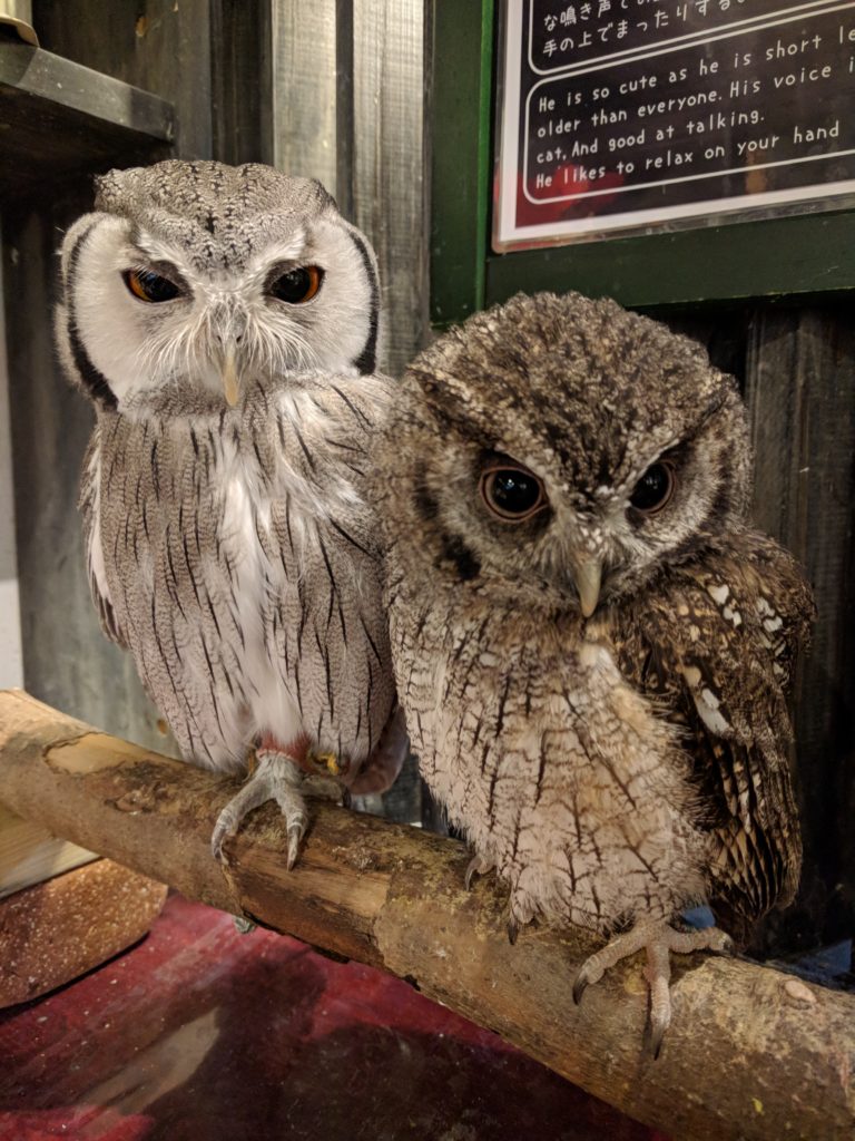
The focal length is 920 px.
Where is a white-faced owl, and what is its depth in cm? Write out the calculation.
Location: (234, 469)
Endpoints: (188, 167), (291, 862)
Apparent size = √((291 − 188)² + (862 − 167)²) = 703 px
Actual size ≈ 20.8 cm
Distance from the camera = focal length × actual size ÷ apparent size = 920 × 20.8 ÷ 703 = 27.2 cm
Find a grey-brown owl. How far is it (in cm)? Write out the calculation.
Location: (595, 625)
Endpoints: (520, 300), (657, 1047)
Apparent size = √((657 − 520)² + (1047 − 300)²) = 759 px
Actual size ≈ 18.3 cm
Distance from the camera = focal length × actual size ÷ apparent size = 920 × 18.3 ÷ 759 = 22.2 cm
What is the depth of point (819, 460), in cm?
30.0
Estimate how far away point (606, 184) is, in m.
0.304
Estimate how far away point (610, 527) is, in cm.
19.8
